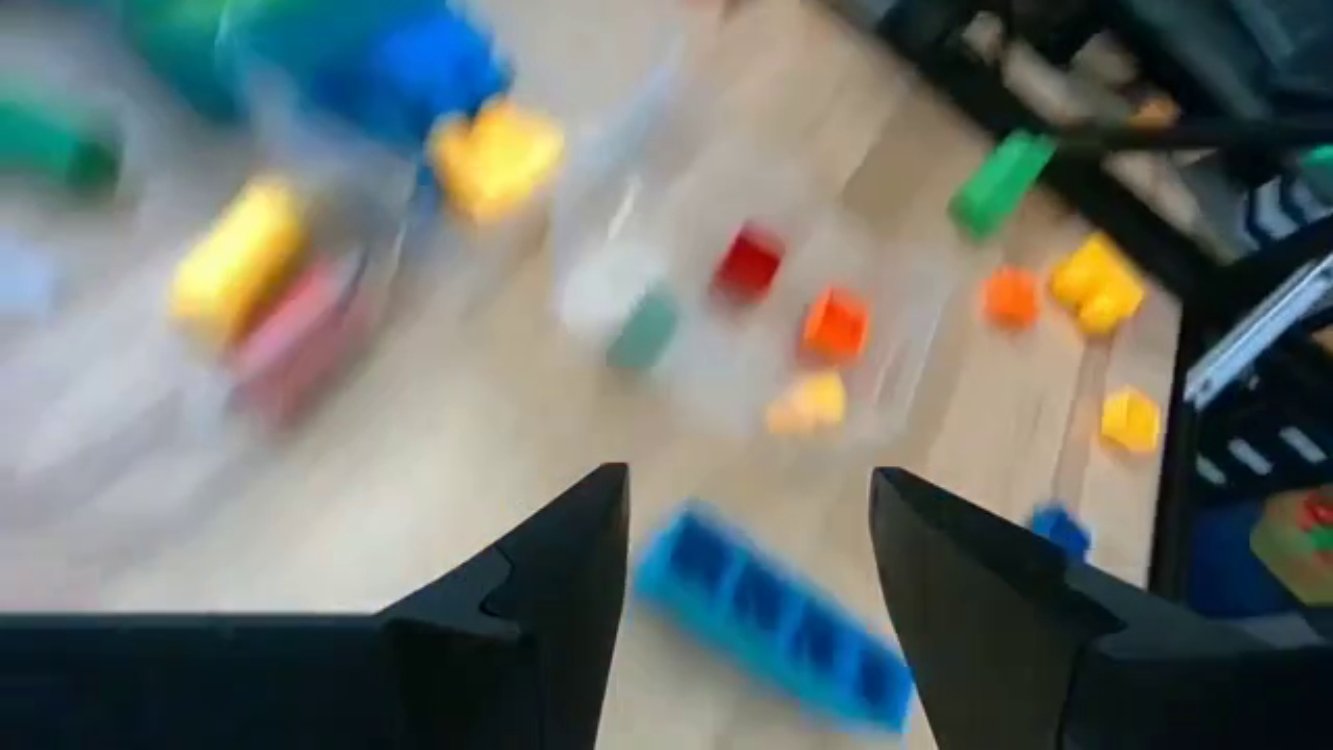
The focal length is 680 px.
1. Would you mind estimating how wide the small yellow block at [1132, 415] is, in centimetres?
4.3 centimetres
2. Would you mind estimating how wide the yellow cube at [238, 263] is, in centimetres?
3.6 centimetres
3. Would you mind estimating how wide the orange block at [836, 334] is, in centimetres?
3.8 centimetres
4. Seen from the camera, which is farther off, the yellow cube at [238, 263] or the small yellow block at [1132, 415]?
The small yellow block is further away.
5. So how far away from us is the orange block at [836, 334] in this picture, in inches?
Depth: 16.0 inches.
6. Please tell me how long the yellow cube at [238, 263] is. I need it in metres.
I'd say 0.074 metres.
